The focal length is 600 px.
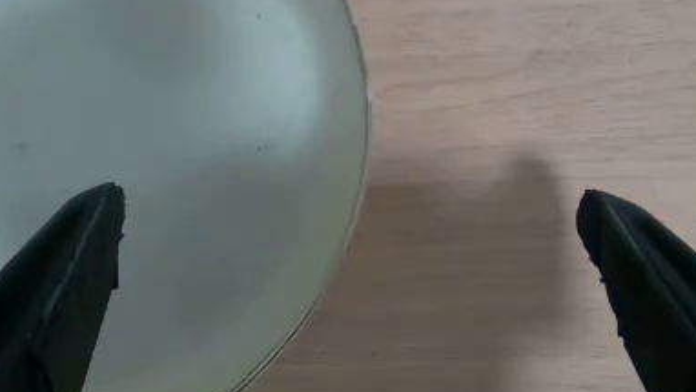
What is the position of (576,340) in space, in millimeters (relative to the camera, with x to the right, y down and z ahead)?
(60, 38, 160)

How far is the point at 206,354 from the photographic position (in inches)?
6.31

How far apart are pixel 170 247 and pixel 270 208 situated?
32 millimetres

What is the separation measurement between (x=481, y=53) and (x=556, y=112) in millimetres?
28

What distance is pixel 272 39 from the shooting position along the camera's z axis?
182mm

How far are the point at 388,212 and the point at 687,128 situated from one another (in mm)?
87

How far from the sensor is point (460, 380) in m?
0.159

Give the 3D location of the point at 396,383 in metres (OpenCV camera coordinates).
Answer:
(0.013, 0.050, 0.159)

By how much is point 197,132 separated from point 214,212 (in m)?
0.026

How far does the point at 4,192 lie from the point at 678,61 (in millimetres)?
208

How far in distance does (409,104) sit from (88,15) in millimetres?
108

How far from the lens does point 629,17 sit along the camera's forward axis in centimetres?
18.8

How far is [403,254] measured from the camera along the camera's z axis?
170mm

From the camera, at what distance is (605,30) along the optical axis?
187mm

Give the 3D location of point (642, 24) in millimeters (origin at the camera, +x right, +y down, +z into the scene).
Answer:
(88, -51, 187)

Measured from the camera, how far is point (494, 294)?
165mm

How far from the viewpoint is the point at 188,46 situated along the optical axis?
0.617ft

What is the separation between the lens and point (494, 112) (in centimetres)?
18.1
